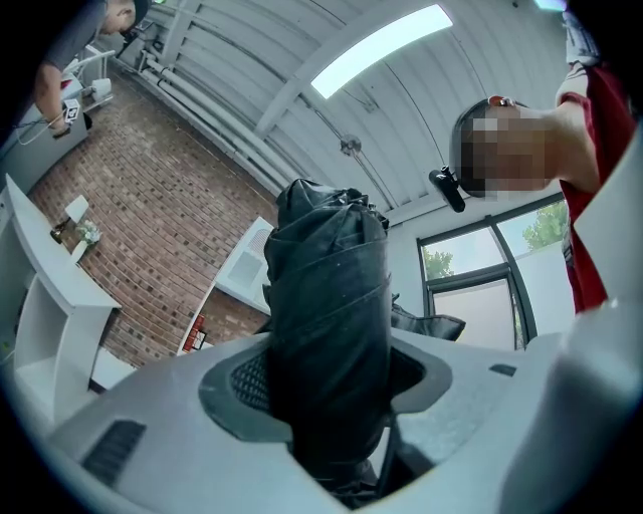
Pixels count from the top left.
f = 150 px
Prompt: Give an estimate of the distance between the spot at [235, 140] and the umbrella located at [332, 331]. Tell me briefly.
Response: About 2.0 metres.

Prompt: What's the z-distance of the spot at [246, 325] from the camera? Tell me briefly.
Response: 1.2 metres or so.

Prompt: Tell me how far into the scene the spot at [199, 302] sits, measured from the camera. Tell me briefly.
Response: Close to 1.0 metres.

Prompt: Measure how far the spot at [289, 139] and the spot at [199, 302] are from each other. Tell me briefly.
Response: approx 2.0 metres

Prompt: What distance separates the spot at [417, 230] from the camera? Tell me briefly.
Response: Roughly 1.8 metres from the viewpoint.

Prompt: Can you tell how much farther the camera is from the spot at [235, 140] than from the umbrella located at [332, 331]? Tell me briefly.
Response: Just about 1.2 metres.

